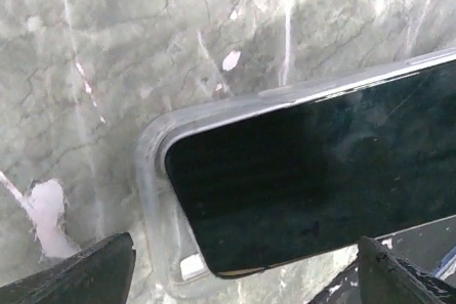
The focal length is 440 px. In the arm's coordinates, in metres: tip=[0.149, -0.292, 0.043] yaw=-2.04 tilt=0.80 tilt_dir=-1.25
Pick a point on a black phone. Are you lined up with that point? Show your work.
Black phone: pixel (357, 164)
Where the gripper would land if lowered straight down: (217, 227)
Gap right in the picture ~ 0.044 m
Gap up in the picture ~ 0.024 m
Picture right, in the arm's axes = (cos(yaw), sin(yaw)) = (cos(-2.04), sin(-2.04)) = (-0.452, -0.892)
Picture up, in the arm's axes = (-sin(yaw), cos(yaw)) = (0.892, -0.452)
Move = gap right * picture right + gap up * picture up = 0.044 * (-0.452, -0.892) + 0.024 * (0.892, -0.452) = (0.002, -0.050) m
New position = tip + move = (0.149, -0.292) + (0.002, -0.050) = (0.151, -0.342) m
Distance to move = sqrt(0.002**2 + (-0.050)**2) = 0.050 m
Lined up (within 0.02 m)? 0.050 >= 0.02, so no
